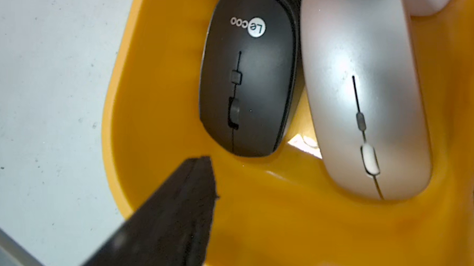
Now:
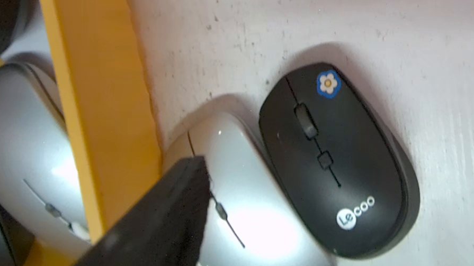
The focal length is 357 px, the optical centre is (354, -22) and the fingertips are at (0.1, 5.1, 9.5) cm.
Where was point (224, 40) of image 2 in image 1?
out of view
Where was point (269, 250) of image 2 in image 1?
out of view
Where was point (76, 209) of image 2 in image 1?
[385, 134]
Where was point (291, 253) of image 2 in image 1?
out of view
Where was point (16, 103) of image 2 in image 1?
out of view
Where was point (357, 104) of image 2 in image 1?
out of view
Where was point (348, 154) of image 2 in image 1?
out of view
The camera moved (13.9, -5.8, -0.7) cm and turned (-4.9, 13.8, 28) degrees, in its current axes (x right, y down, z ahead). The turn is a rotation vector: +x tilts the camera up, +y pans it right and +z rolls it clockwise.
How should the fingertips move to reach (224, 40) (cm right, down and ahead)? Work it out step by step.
In image 1: out of view, so can't triangulate
Estimated depth ~ 20.7 cm
Right of the camera ~ -7.5 cm
Down from the camera ~ 3.4 cm
From the fingertips = (right, down, depth) - fingertips = (-7.5, 3.4, 20.7) - (0.1, 5.1, 9.5) = (-7.6, -1.7, 11.2) cm
Between the fingers? no
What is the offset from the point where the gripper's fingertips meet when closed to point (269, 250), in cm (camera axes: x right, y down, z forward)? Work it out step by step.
In image 1: out of view, so can't triangulate
Estimated depth ~ 17.9 cm
Right of the camera ~ -4.2 cm
Down from the camera ~ 12.8 cm
From the fingertips = (right, down, depth) - fingertips = (-4.2, 12.8, 17.9) - (0.1, 5.1, 9.5) = (-4.3, 7.7, 8.4) cm
Between the fingers? no
